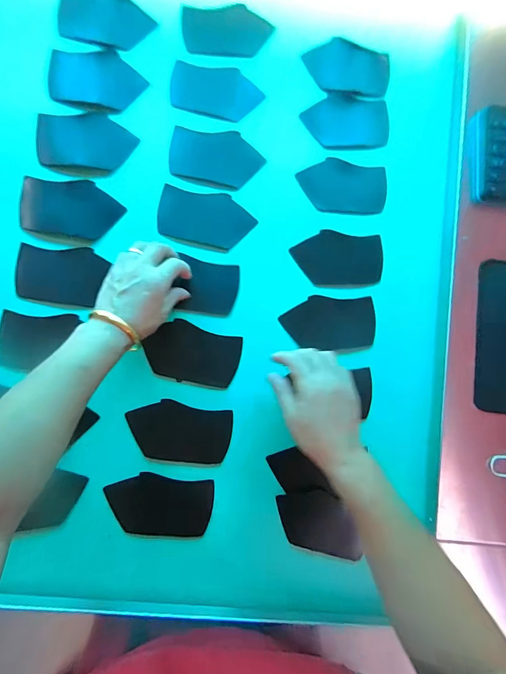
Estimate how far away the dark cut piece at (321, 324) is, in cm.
48.5
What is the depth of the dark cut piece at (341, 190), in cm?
50.7
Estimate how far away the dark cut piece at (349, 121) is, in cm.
51.6
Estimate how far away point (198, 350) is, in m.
0.458
